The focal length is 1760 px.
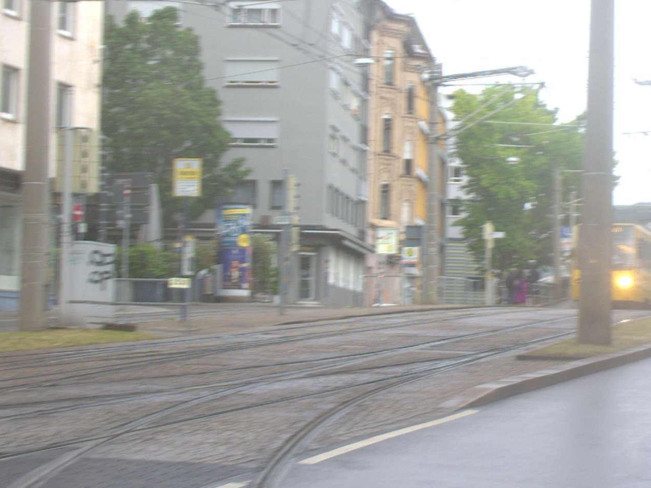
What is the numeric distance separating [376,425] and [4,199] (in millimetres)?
34185

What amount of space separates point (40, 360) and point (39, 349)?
2.57 metres

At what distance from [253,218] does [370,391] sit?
51.1 metres

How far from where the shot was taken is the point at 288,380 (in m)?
20.3

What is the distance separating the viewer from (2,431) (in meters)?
13.9

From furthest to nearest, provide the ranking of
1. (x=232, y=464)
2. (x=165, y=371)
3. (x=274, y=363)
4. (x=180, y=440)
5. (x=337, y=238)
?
(x=337, y=238)
(x=274, y=363)
(x=165, y=371)
(x=180, y=440)
(x=232, y=464)

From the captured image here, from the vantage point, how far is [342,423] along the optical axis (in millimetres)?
15239

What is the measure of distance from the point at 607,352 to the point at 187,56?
50.9 meters

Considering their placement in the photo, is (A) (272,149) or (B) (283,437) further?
(A) (272,149)

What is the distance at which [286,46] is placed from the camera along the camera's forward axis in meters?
78.7

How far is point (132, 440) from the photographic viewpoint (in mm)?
13635

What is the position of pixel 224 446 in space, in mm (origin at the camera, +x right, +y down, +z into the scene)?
(-757, 1505, 13240)

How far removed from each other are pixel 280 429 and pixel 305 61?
64.6 meters

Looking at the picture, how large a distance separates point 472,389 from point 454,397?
1.00 metres

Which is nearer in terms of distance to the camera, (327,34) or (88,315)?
(88,315)

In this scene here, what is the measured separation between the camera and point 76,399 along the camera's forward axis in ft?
56.4

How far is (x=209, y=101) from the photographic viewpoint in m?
72.3

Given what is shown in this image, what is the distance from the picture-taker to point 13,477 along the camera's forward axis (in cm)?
1129

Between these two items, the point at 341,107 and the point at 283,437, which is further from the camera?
the point at 341,107

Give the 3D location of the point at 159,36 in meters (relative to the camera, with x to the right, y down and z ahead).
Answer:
(-6.91, -8.59, 73.83)

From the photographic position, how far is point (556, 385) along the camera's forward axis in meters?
19.8

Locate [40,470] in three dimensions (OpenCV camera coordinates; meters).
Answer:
(-1.86, 1.47, 11.58)

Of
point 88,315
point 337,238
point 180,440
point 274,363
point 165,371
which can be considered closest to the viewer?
point 180,440
